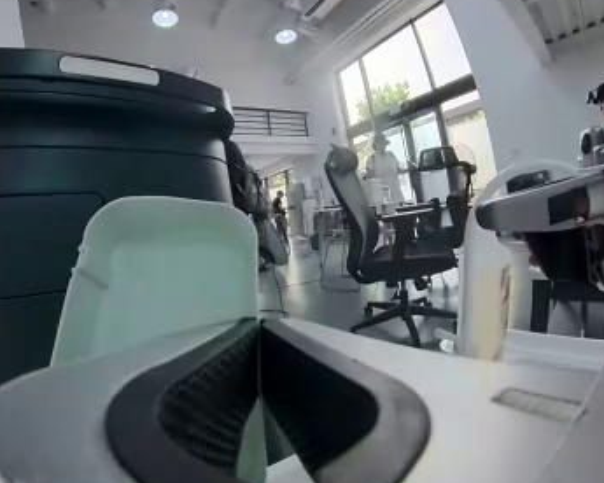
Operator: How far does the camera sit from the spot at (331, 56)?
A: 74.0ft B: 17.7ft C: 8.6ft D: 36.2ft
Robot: B
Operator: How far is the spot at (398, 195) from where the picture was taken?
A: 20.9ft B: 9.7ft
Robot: B
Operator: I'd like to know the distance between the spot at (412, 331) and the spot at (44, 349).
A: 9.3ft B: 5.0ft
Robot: B
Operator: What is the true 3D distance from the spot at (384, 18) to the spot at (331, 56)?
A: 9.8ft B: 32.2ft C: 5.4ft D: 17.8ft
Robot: C
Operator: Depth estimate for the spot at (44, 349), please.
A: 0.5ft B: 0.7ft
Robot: B
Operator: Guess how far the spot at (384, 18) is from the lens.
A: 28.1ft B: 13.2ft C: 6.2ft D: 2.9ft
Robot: B
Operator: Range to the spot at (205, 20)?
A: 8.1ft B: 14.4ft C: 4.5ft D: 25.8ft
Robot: B
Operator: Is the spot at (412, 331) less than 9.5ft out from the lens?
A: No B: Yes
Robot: B
